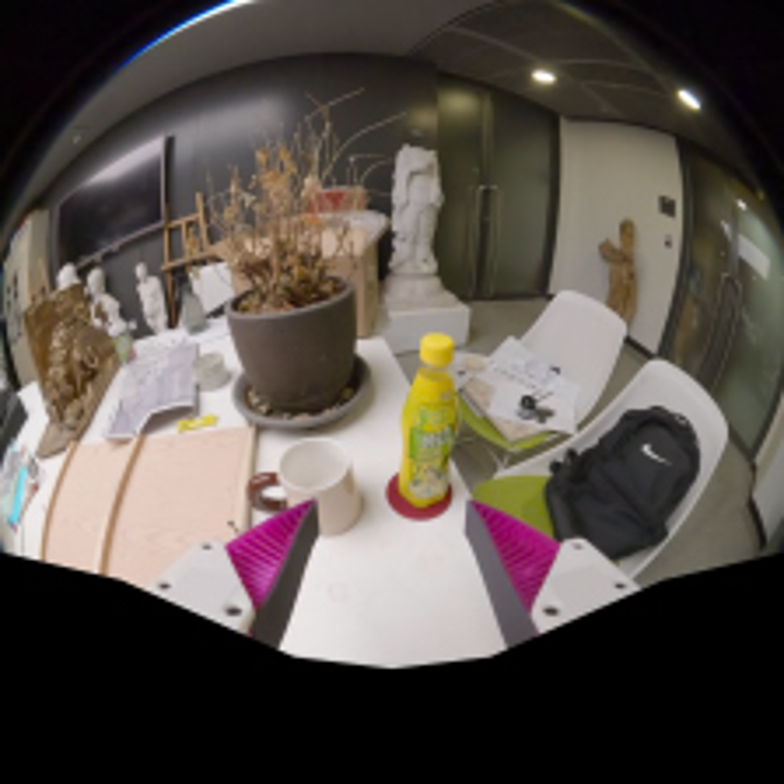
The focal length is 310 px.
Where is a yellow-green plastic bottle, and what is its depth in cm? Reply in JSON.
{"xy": [432, 411], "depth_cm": 29.3}
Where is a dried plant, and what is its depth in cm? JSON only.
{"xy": [264, 253], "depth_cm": 41.9}
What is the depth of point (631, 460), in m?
0.548
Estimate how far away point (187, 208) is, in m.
1.661
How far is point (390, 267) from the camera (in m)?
2.251
